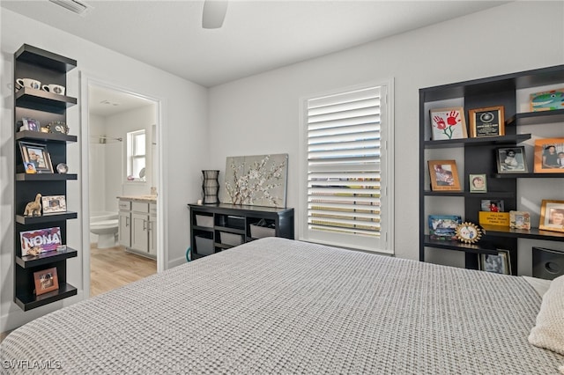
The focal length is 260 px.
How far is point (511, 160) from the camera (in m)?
2.01
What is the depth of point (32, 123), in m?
2.17
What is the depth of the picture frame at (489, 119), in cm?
208.0
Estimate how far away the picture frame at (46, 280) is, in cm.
227.3
